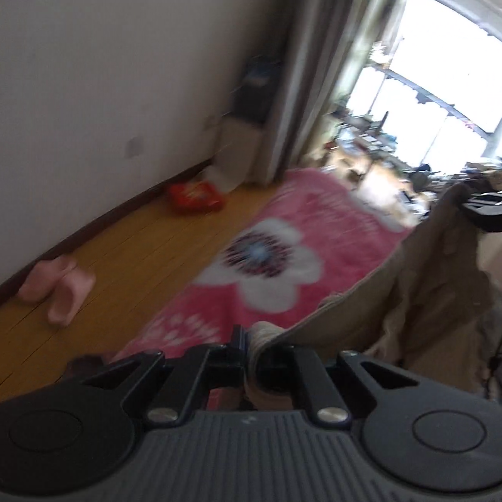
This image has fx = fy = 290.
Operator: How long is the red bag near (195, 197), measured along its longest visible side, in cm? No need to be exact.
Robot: It's about 27 cm long.
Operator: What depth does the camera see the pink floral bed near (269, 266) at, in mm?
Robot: Approximately 447 mm.
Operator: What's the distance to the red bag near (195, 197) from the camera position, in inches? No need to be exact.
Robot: It's 52 in away.
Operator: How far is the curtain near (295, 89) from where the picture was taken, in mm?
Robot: Around 1290 mm.
